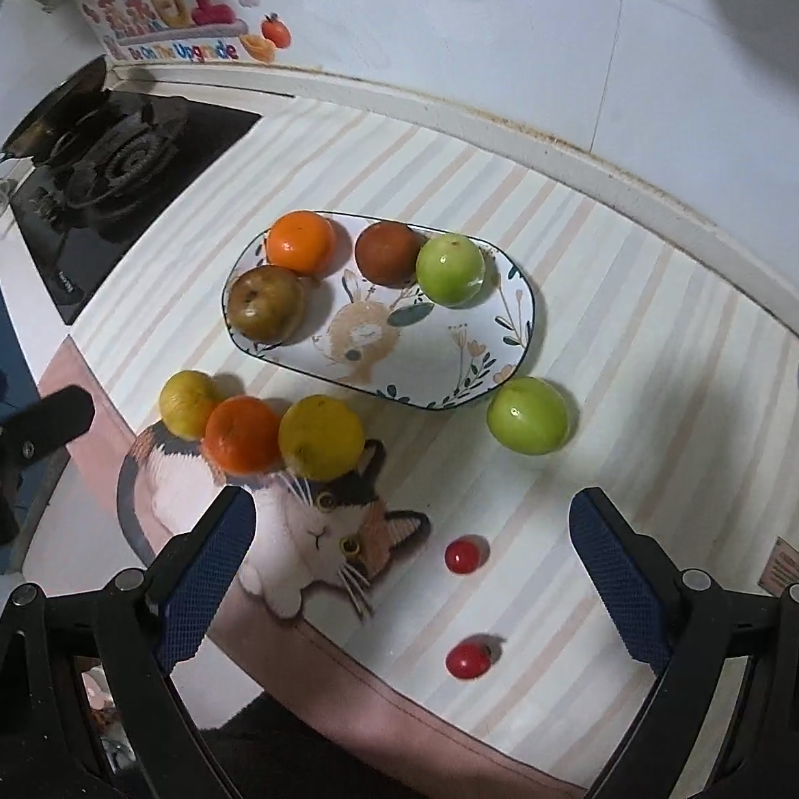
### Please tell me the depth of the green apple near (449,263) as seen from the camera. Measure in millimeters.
The green apple near (449,263) is at a depth of 301mm.

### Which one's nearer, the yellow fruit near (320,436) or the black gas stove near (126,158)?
Of the yellow fruit near (320,436) and the black gas stove near (126,158), nearest the camera position is the yellow fruit.

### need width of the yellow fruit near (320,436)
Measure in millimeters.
To grasp the yellow fruit near (320,436), the gripper must open about 59mm.

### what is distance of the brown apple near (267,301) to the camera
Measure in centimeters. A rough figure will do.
The distance from the camera to the brown apple near (267,301) is 31cm.

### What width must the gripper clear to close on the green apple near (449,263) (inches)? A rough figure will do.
The green apple near (449,263) is approximately 2in in width.

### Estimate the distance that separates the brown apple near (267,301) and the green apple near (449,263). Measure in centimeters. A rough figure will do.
The actual distance between the brown apple near (267,301) and the green apple near (449,263) is close to 14cm.

